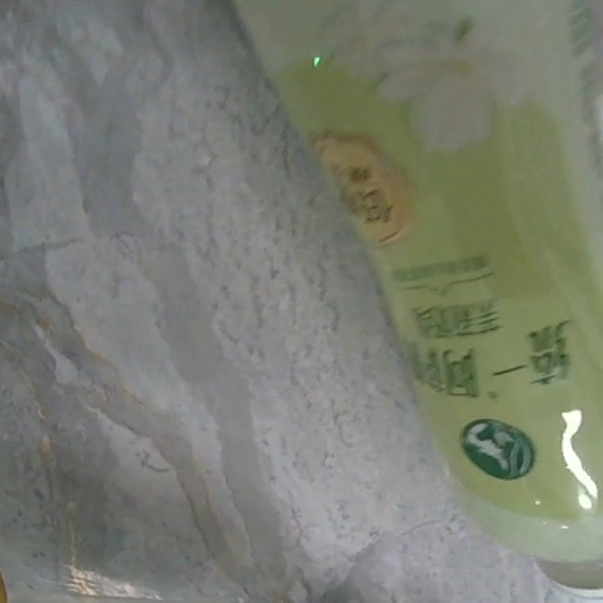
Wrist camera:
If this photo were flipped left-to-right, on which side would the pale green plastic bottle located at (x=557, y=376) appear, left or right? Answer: left
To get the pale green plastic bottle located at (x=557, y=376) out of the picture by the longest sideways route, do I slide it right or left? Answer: left
